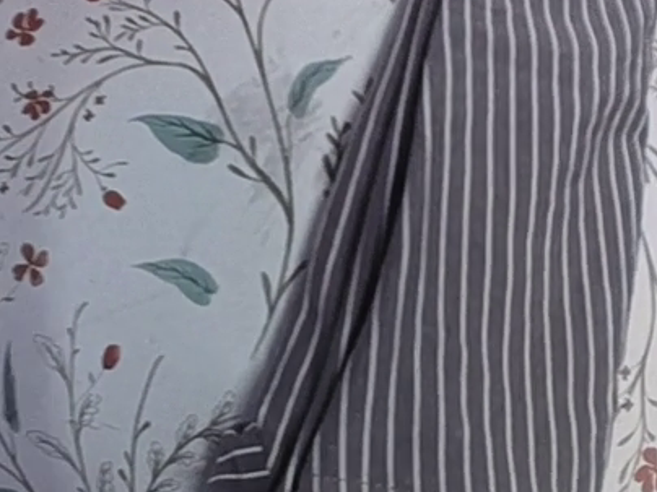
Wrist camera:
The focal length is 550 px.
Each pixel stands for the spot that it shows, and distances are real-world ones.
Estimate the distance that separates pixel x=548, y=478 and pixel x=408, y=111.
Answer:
~4.5 in
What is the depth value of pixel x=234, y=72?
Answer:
~6.8 in
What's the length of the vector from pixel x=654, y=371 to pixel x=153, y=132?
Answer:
~7.0 in
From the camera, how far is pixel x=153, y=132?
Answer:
~6.7 in
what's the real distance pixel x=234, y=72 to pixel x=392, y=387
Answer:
~4.3 in
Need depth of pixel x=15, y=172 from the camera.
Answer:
~6.6 in
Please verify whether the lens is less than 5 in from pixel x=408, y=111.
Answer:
no
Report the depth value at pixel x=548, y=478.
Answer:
~5.5 in
